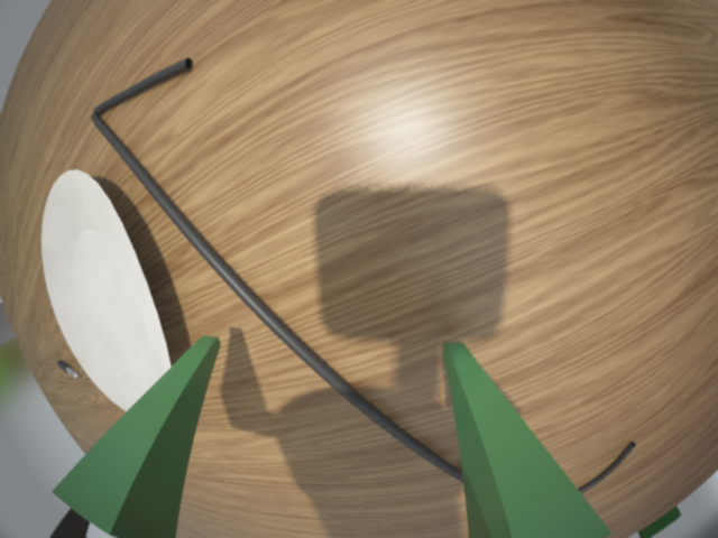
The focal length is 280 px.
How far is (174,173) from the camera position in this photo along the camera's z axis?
94 millimetres

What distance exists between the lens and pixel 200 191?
0.09 m

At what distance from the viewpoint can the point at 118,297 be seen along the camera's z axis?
0.12 m

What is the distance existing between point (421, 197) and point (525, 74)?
0.186 feet

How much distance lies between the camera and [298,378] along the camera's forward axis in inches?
4.31

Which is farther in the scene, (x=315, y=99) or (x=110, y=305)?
(x=110, y=305)

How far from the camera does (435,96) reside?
73mm

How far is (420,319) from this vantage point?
9.4 cm

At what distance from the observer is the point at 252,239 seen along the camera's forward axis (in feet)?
0.31

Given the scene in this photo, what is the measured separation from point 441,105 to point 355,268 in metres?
0.06

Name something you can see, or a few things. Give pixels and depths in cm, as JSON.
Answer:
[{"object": "plug", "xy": [67, 369], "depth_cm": 16.7}, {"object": "plate", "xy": [100, 290], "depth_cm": 11.8}]

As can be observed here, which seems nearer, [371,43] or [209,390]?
[371,43]

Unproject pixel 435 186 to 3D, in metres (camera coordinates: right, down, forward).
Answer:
(0.023, -0.025, 0.081)

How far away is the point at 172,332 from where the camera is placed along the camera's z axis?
117mm

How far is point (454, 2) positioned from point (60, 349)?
1.353ft

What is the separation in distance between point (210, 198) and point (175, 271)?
3.9 centimetres

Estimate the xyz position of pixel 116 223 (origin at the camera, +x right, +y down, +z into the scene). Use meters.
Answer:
(-0.101, -0.019, 0.086)
